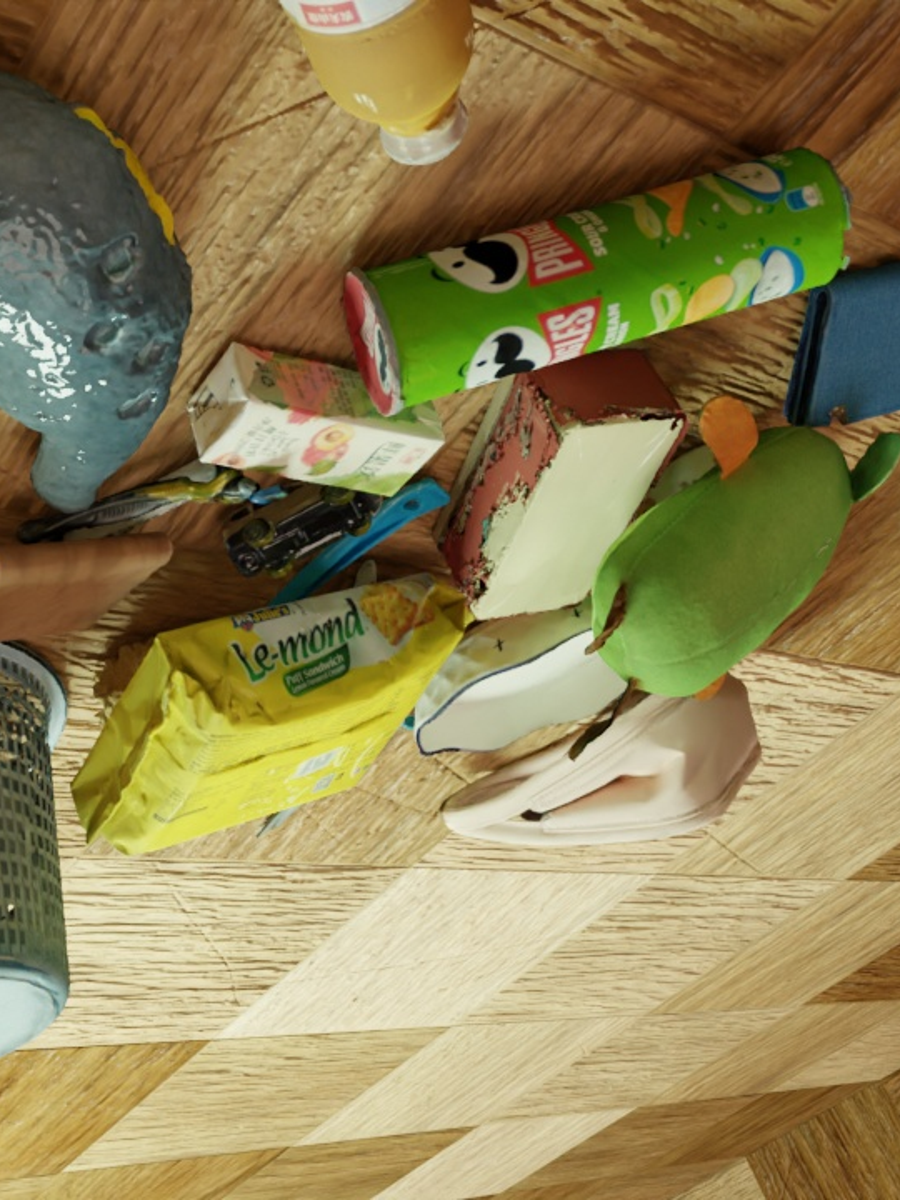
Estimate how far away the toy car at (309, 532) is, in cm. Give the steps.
Edges: (236, 568), (381, 496)
Real span parallel to the image plane ≈ 9.0 cm
Span in the image = √((381 − 236)² + (568 − 496)²) = 162 px
Focal length ≈ 1530 px
Depth = focal length × real span / span in the image = 1530 × 9.0 / 162 = 85.0 cm
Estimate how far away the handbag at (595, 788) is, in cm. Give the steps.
Edges: (442, 821), (759, 741)
Real span parallel to the image plane ≈ 24.1 cm
Span in the image = √((759 − 442)² + (821 − 741)²) = 327 px
Depth = focal length × real span / span in the image = 1530 × 24.1 / 327 = 112.8 cm
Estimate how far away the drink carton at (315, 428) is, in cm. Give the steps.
Edges: (192, 394), (439, 449)
Real span parallel to the image plane ≈ 12.8 cm
Span in the image = √((439 − 192)² + (449 − 394)²) = 253 px
Depth = focal length × real span / span in the image = 1530 × 12.8 / 253 = 77.4 cm
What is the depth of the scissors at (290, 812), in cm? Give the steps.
Edges: (255, 833), (414, 720)
Real span parallel to the image plane ≈ 14.3 cm
Span in the image = √((414 − 255)² + (833 − 720)²) = 195 px
Depth = focal length × real span / span in the image = 1530 × 14.3 / 195 = 112.2 cm
